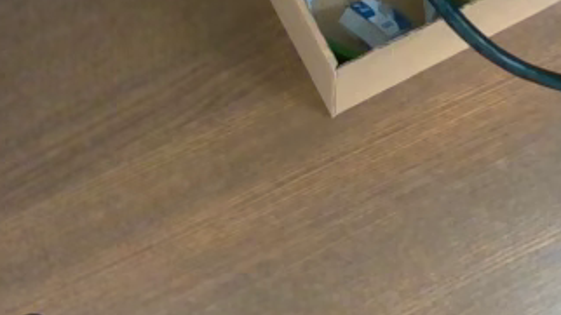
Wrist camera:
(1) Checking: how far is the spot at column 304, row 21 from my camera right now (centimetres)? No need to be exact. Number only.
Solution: 27
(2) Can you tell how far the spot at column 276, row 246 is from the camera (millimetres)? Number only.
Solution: 352
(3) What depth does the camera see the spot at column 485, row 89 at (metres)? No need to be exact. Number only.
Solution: 0.35
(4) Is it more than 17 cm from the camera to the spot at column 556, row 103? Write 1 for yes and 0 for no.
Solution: 1
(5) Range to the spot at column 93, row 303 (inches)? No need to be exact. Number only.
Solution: 14
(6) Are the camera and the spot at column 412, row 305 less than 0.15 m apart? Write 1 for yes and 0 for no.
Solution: 0
